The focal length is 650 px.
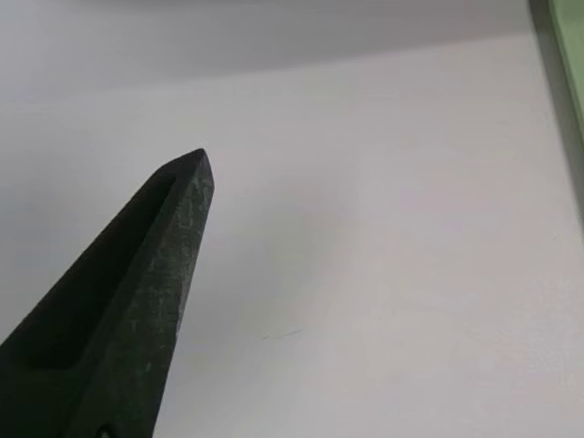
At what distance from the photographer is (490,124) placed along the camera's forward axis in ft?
0.983

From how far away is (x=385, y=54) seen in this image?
0.317m

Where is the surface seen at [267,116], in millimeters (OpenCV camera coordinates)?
(-11, -50, 317)

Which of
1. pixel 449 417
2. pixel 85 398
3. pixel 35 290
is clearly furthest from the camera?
pixel 35 290

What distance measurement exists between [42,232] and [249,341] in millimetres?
109

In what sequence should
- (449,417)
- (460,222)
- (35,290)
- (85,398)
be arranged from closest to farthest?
(85,398), (449,417), (460,222), (35,290)

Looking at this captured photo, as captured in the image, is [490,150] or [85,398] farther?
[490,150]

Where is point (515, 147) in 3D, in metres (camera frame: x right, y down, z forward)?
(0.107, -0.034, 0.295)

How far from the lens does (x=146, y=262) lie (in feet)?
0.309

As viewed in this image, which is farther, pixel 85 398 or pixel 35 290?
pixel 35 290

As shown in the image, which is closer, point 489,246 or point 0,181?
point 489,246

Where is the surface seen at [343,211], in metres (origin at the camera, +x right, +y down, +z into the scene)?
(0.025, -0.004, 0.299)

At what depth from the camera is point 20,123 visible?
33.3 centimetres

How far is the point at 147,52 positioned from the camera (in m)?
0.335

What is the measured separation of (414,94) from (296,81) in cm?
5.8

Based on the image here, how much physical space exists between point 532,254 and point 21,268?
0.231 metres

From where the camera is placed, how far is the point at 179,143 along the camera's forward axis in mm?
319

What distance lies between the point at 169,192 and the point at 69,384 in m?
0.042

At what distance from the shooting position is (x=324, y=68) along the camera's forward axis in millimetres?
319

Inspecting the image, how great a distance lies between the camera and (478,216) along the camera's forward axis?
11.38 inches

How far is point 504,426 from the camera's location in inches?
10.43

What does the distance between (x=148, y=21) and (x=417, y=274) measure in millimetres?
187

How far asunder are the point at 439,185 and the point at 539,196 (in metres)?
0.047
